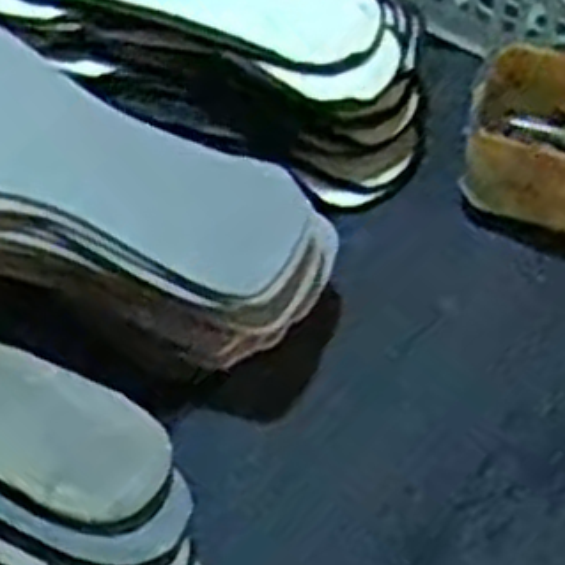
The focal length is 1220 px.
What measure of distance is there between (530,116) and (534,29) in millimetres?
65

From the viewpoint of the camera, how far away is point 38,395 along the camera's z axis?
0.505 m

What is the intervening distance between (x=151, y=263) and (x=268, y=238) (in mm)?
50

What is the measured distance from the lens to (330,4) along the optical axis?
1.952 feet

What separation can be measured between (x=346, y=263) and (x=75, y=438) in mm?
184

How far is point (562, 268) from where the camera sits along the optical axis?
599 mm

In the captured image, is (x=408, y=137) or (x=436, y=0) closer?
(x=408, y=137)

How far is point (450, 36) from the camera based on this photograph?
0.676 m

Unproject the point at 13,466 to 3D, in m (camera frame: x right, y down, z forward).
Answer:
(-0.105, 0.072, 0.483)

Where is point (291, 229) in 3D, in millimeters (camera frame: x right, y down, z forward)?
(4, -23, 522)

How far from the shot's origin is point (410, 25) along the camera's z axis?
1.972 feet

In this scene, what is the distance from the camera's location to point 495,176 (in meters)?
0.581

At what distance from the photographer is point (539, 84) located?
61.2 cm

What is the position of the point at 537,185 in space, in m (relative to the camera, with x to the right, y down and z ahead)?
(0.121, -0.046, 0.572)

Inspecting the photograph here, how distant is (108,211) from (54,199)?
0.074 ft

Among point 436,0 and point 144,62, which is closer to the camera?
point 144,62

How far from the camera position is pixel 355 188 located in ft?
2.024

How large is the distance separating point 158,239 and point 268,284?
0.160 ft

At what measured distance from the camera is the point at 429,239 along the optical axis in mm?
614

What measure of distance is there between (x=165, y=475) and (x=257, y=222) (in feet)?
0.377
